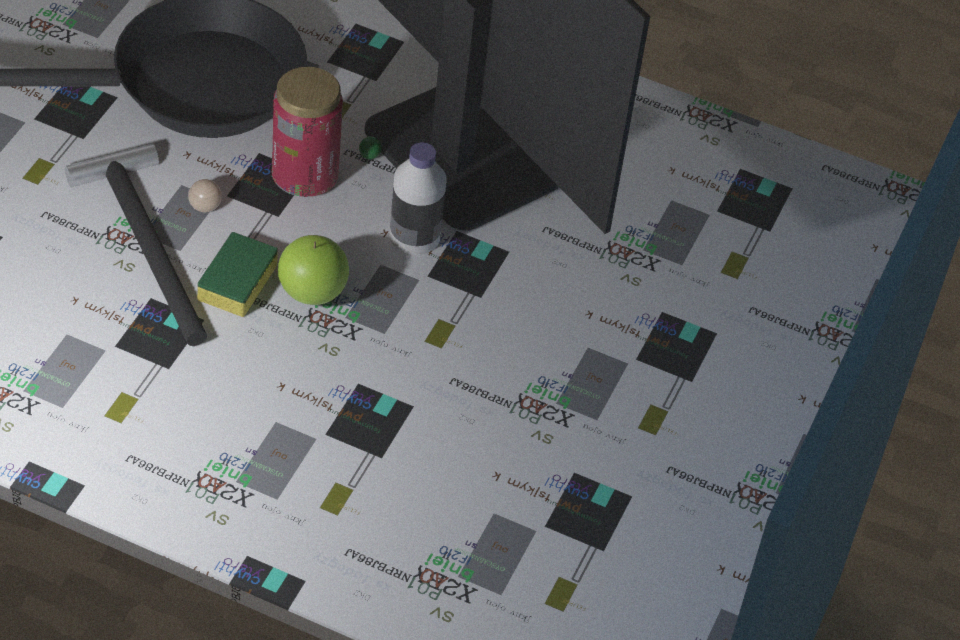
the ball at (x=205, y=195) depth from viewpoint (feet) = 9
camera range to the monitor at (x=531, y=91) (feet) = 9
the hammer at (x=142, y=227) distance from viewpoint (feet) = 9
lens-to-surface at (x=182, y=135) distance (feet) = 10
